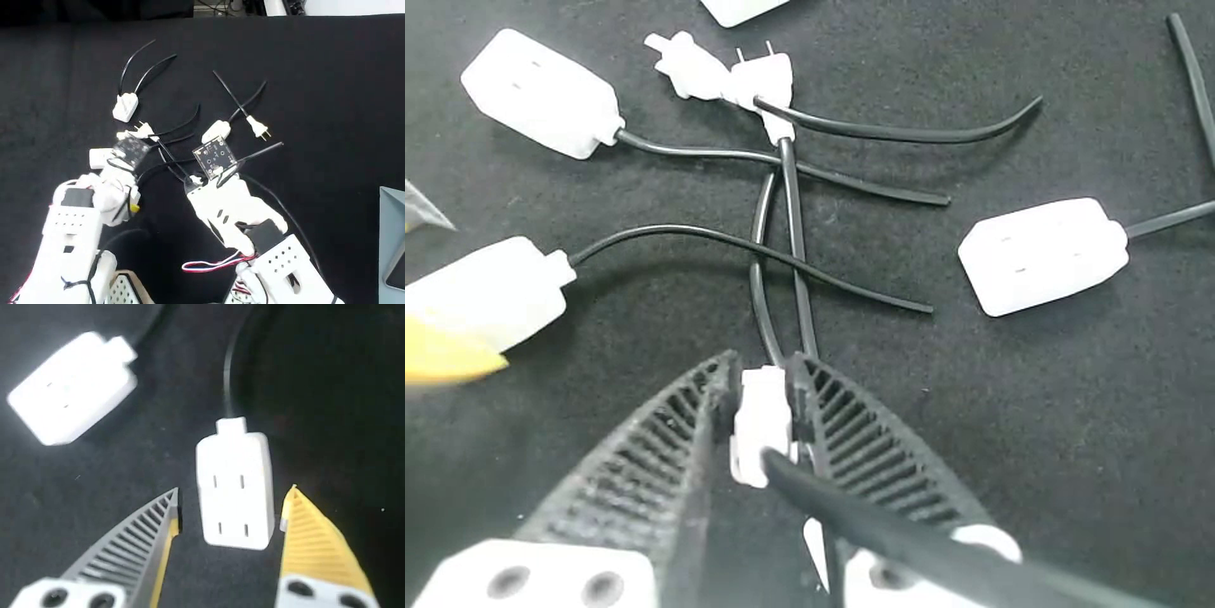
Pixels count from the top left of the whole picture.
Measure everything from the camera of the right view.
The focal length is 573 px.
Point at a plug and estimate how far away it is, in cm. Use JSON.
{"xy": [759, 432], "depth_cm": 11.6}
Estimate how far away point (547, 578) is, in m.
0.072
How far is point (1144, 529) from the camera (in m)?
0.176
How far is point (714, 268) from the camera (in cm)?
20.8
